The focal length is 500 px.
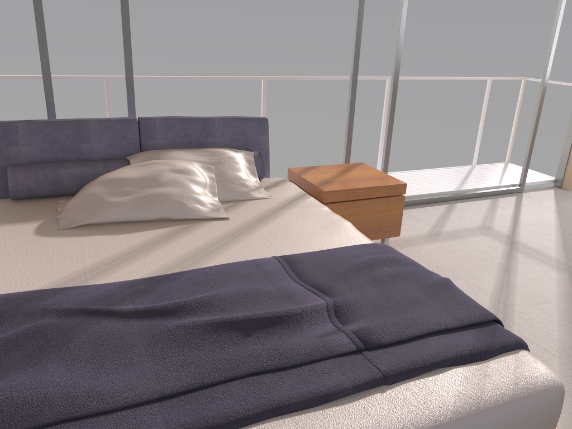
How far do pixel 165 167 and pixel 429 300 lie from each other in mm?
1550

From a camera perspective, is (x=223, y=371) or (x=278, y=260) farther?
(x=278, y=260)

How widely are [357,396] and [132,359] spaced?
0.65 meters

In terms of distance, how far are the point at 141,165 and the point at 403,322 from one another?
1695 mm

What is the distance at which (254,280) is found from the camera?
1899mm

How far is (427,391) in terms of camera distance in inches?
54.9

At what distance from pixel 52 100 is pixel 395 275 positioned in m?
2.42

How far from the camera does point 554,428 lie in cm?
152

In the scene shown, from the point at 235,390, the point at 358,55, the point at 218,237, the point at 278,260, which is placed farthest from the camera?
the point at 358,55

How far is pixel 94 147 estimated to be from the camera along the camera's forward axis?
114 inches

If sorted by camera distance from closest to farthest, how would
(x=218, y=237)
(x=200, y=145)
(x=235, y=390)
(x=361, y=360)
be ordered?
(x=235, y=390) < (x=361, y=360) < (x=218, y=237) < (x=200, y=145)

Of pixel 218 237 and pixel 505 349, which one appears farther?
pixel 218 237

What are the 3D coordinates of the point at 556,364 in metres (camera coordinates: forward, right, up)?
(2.46, 1.34, -0.74)

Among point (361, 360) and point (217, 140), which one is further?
point (217, 140)

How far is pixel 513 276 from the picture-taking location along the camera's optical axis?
3.35 meters

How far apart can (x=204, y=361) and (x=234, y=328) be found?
0.16 m

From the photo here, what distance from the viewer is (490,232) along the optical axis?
13.4 ft

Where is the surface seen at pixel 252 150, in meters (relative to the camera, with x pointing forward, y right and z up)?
(3.29, -0.22, 0.42)

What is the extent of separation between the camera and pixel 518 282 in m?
3.27

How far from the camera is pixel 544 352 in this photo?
2.55 metres

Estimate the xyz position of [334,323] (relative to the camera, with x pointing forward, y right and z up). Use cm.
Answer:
(163, 16, -36)

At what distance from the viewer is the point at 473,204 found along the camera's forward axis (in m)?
4.74

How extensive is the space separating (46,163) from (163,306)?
151 cm
